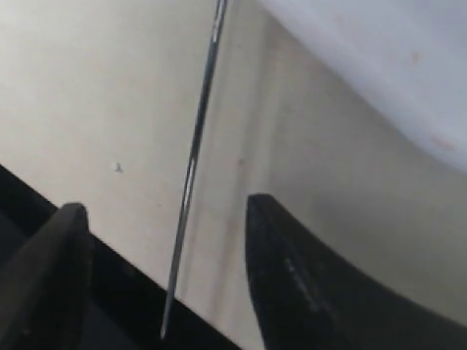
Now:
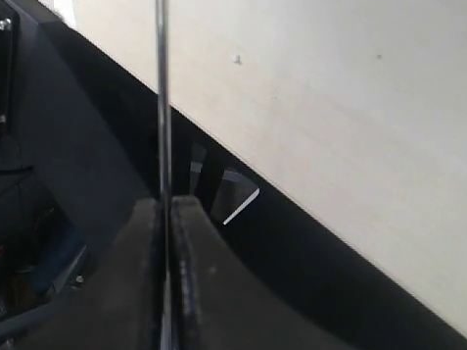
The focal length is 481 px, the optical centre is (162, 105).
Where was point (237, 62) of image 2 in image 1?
[118, 170]
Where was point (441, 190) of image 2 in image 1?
hidden
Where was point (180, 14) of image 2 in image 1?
[57, 121]
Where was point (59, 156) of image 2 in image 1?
out of view
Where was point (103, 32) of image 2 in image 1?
out of view
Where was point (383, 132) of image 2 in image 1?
hidden
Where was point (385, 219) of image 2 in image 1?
hidden
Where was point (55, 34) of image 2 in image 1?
out of view
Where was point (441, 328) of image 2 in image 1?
out of view
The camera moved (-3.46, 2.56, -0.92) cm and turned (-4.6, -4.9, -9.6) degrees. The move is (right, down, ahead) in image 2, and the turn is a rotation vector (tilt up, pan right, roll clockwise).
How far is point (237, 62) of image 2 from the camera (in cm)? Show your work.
Match in image 1: (118, 170)
Lens distortion: small
Corrected for the turn = (118, 170) rotated by (4.6, 4.9, 9.6) degrees = (152, 126)
Parallax in x = 152 − 237 = -85 px
Pixels from centre = 152 − 162 = -10 px
Depth = (focal length × move right − pixels from centre × move ahead) ÷ parallax = (481 × (-3.46) − (-10) × (-0.92)) ÷ (-85) = (-1664.26 − 9.2) ÷ (-85) = -1673.46 ÷ (-85) = 19.7 cm
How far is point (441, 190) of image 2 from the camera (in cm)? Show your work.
Match in image 1: hidden, so can't triangulate
Depth ≈ 14.3 cm
